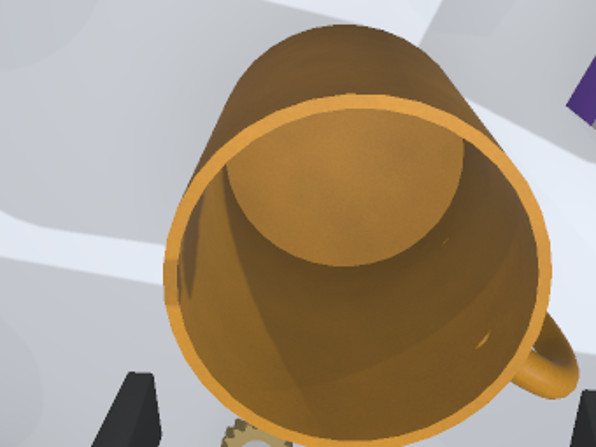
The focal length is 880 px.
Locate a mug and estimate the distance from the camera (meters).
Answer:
(360, 251), 0.306 meters

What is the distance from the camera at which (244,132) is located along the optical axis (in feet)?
0.598

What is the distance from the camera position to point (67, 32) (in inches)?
11.32

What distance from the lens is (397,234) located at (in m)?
0.304

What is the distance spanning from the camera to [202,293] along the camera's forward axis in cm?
22.1

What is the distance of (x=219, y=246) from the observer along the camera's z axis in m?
0.256

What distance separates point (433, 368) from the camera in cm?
22.7

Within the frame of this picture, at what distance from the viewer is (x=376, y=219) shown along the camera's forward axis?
302 millimetres
